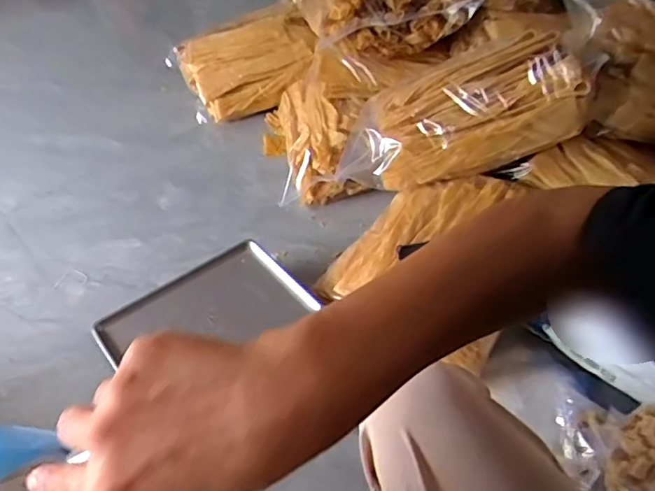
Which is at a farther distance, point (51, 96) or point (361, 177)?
point (51, 96)

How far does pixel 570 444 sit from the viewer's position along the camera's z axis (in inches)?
33.40

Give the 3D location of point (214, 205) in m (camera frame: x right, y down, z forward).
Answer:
(-0.261, -0.091, 1.287)

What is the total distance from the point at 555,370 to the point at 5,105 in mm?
1574

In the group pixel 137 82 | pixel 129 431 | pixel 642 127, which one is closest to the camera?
pixel 129 431

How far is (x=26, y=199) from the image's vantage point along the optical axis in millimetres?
1342

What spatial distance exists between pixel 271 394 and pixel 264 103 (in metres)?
1.37

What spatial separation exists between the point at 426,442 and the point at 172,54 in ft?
4.85

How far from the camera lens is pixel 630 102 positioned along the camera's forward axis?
3.254ft

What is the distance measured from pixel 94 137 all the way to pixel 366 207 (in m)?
0.77

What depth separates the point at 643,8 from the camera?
1.04 metres

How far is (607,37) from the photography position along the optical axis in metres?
1.02

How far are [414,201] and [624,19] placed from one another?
20.33 inches

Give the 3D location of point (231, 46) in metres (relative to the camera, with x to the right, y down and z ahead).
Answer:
(-0.258, -0.539, 1.507)

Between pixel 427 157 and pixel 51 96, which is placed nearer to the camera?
pixel 427 157

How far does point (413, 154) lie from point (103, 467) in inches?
35.03

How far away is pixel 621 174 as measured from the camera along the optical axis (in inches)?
42.45

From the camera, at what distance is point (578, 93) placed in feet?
3.04

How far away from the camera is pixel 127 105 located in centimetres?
160.0

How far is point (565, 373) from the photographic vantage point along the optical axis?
3.067ft

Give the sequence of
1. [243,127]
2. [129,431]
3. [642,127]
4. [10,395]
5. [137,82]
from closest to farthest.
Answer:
[129,431], [10,395], [642,127], [243,127], [137,82]

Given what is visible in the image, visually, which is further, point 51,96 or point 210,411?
point 51,96

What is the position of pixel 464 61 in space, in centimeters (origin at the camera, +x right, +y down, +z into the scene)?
(25.4, -34.3, 103.5)
